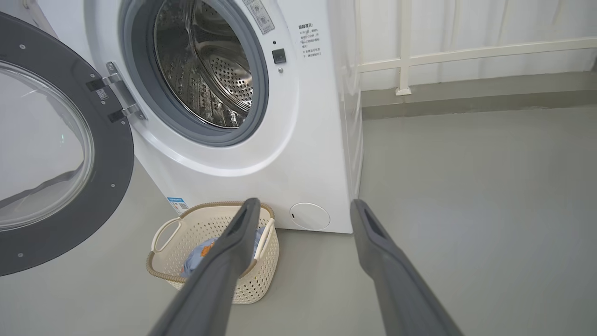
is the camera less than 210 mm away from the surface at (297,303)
no

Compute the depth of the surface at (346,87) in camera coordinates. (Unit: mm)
The camera is 465 mm from the surface at (346,87).

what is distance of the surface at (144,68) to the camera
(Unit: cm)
I'd say 50.8 cm.

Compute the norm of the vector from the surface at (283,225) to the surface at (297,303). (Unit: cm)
Roughly 20.4 cm in a straight line.

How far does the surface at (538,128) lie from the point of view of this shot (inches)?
About 30.6 in from the camera.

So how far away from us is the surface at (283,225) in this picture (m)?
0.645 m or so.

